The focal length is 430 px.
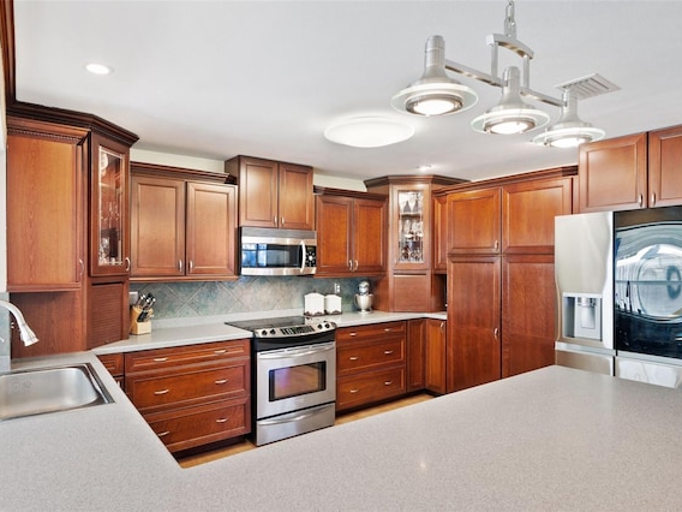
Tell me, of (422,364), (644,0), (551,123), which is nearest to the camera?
(644,0)

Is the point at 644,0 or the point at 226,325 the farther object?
the point at 226,325

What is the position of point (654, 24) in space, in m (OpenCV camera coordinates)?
(1.21, -0.89, 1.70)

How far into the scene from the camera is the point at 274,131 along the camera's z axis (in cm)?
306

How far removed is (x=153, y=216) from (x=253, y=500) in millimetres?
2850

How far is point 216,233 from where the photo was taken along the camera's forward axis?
3638mm

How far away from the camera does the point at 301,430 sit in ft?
11.8

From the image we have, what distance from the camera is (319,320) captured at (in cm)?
411

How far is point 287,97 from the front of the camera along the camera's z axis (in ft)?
7.97

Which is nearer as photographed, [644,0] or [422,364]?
[644,0]

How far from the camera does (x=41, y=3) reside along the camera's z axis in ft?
4.99

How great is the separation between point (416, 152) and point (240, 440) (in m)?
2.79

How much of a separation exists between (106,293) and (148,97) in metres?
1.33

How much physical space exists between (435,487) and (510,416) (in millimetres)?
591

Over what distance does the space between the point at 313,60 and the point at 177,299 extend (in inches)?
98.5

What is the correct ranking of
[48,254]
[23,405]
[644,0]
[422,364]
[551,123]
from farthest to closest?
1. [422,364]
2. [551,123]
3. [48,254]
4. [23,405]
5. [644,0]

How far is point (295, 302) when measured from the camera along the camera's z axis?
4.48m

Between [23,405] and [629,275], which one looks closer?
[23,405]

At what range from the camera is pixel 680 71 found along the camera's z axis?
2.11m

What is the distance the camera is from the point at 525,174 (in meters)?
3.79

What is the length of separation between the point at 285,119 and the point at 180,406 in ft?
7.01

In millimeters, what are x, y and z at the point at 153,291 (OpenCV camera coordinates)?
(-1581, 298, 3584)

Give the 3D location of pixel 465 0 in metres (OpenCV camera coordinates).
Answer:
(0.44, -0.90, 1.53)
